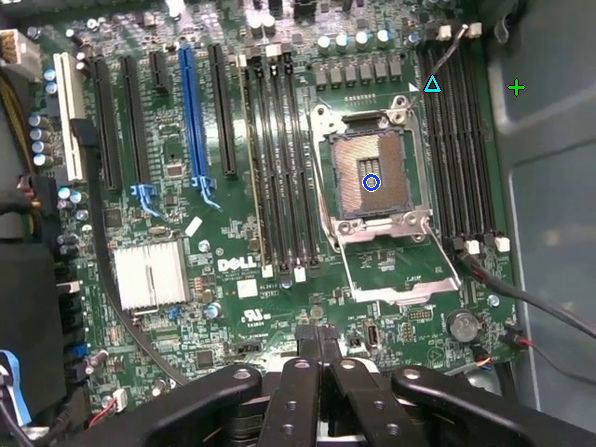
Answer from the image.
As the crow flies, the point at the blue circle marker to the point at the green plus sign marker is 4.3 inches.
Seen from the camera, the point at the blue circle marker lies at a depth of 10.0 inches.
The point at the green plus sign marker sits 9.2 inches from the camera.
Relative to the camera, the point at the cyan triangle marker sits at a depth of 10.0 inches.
